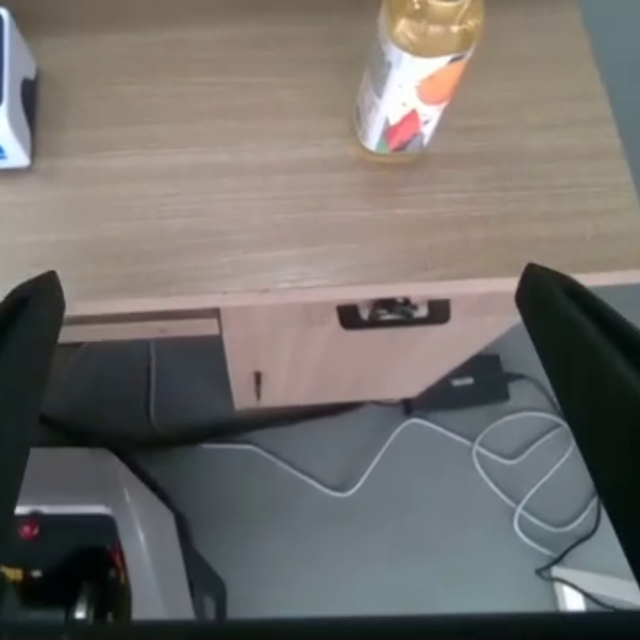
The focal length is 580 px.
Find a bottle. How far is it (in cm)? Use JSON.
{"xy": [427, 27], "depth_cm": 36.0}
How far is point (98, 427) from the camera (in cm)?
112.8
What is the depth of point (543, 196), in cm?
48.1
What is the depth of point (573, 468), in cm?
114.3
